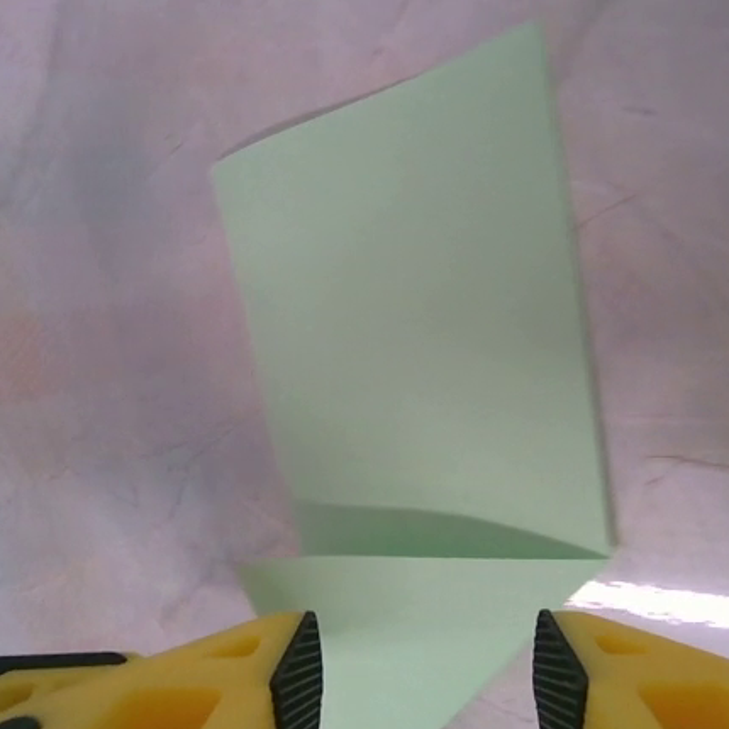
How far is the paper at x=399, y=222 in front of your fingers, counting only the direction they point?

About 8.1 cm.

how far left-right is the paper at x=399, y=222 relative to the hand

Left: 0.6 cm.

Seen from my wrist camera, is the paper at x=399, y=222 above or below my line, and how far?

Up: 4.1 cm.

